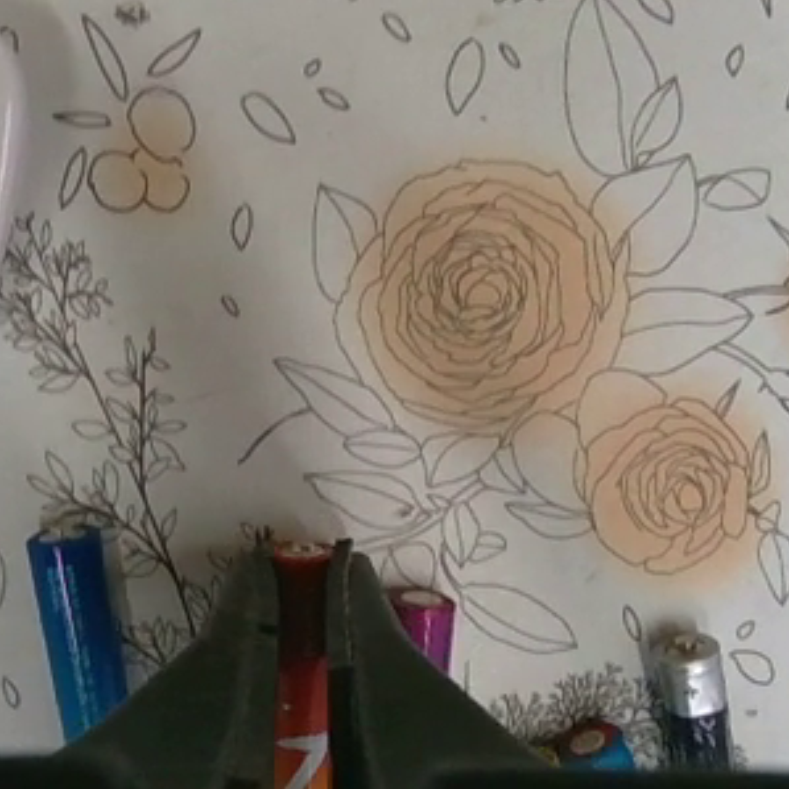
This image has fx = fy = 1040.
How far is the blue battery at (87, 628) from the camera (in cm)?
14.2
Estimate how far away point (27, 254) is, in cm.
14.1
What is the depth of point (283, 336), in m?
0.15
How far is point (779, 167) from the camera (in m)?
0.15
